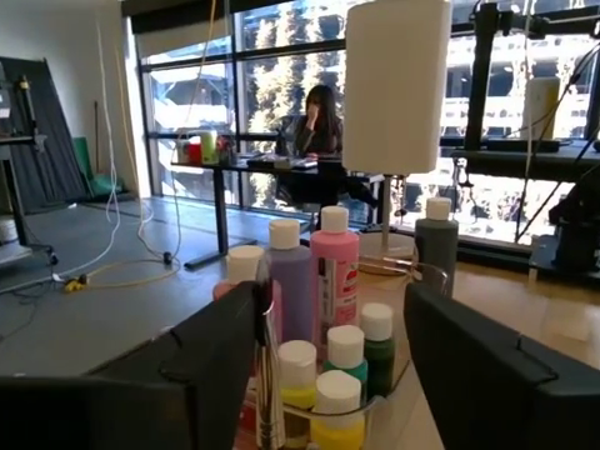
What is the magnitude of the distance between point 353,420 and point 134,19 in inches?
205.82

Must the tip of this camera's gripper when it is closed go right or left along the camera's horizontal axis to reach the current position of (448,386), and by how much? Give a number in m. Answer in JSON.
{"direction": "right", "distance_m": 0.022}

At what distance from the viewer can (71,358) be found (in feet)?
6.08

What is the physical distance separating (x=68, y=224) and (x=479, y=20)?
4153 mm

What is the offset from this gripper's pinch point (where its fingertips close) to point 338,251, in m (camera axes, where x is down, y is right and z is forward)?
(0.006, 0.029, 0.287)

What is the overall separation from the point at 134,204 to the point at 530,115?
4512 millimetres

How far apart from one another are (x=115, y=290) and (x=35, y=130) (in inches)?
48.94

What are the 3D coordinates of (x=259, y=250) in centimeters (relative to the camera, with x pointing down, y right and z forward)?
(1.9, -3.0, 29.6)

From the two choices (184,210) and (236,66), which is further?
(184,210)

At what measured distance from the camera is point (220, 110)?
4195mm

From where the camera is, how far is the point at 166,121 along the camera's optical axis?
4.63 metres

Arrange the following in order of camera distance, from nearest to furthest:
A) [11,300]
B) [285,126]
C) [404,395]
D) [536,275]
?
[404,395] → [536,275] → [11,300] → [285,126]

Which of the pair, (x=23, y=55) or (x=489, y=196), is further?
(x=23, y=55)

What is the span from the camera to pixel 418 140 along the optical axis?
614 millimetres

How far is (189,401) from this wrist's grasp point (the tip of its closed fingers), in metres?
0.06

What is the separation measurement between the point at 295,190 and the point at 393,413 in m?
2.41

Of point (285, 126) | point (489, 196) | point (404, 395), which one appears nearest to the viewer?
point (404, 395)

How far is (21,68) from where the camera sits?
3.97 m

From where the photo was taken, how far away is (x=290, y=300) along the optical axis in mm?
357

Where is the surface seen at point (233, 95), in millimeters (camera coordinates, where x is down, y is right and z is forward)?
(-1300, -674, 4063)

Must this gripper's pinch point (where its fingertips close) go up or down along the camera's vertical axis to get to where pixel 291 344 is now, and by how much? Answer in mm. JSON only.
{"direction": "down", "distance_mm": 65}

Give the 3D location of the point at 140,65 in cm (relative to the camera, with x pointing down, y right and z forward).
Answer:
(-183.6, -183.8, 461.9)

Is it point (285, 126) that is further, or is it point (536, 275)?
point (285, 126)

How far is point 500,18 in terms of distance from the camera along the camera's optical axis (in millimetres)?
1086

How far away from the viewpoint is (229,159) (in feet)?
8.36

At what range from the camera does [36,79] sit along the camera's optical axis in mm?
4097

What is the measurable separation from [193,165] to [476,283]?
2289 mm
